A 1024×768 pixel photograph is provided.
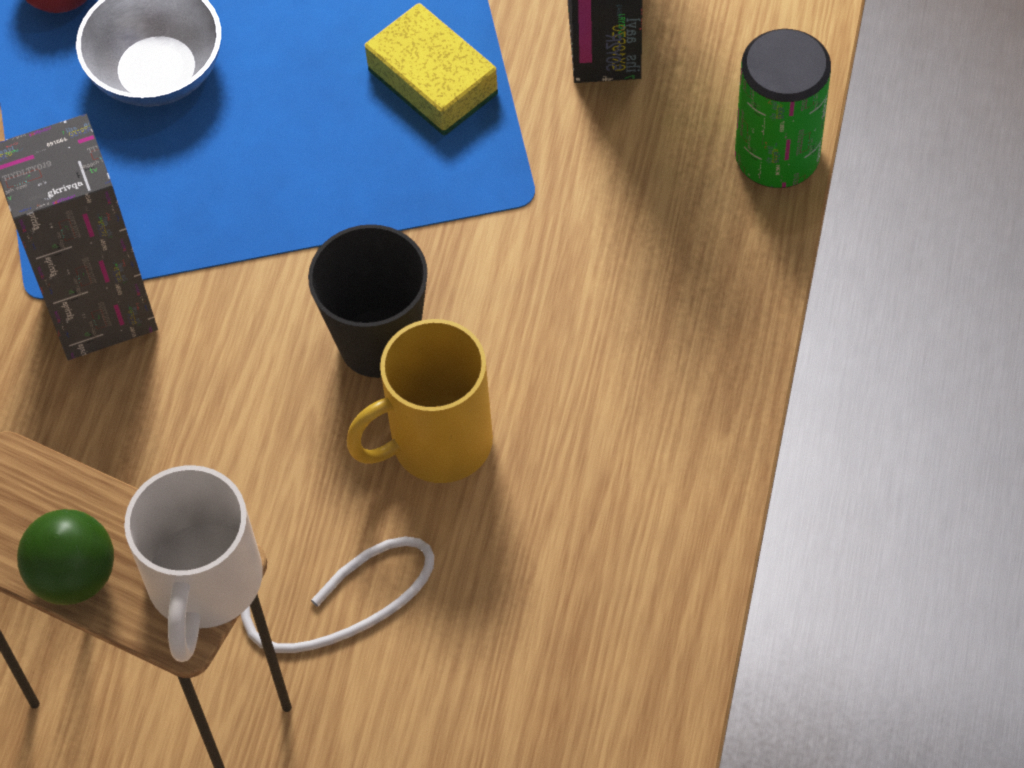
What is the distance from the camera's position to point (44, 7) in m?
2.00

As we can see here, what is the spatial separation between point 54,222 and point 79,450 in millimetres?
197

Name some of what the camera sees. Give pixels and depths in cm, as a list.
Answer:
- sponge [431, 69]: 194.8 cm
- ball [65, 557]: 145.3 cm

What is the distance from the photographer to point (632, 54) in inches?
76.85

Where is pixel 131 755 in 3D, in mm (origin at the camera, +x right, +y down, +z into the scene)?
(-262, 256, 1720)

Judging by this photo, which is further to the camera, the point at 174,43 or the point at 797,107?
the point at 174,43

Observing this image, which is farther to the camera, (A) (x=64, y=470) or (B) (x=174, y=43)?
(B) (x=174, y=43)

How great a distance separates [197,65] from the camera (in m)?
1.99

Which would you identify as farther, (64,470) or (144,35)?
(144,35)

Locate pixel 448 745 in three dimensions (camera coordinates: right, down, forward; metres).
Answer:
(-0.044, 0.248, 1.715)

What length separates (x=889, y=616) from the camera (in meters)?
2.64

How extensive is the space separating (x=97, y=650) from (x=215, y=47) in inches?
19.52

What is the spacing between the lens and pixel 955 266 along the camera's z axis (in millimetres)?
2849

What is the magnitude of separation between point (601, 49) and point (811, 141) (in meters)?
0.18

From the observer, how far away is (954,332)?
2.81 metres

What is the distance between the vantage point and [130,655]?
1756mm

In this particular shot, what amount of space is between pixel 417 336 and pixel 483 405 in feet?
0.22

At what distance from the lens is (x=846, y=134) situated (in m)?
2.94
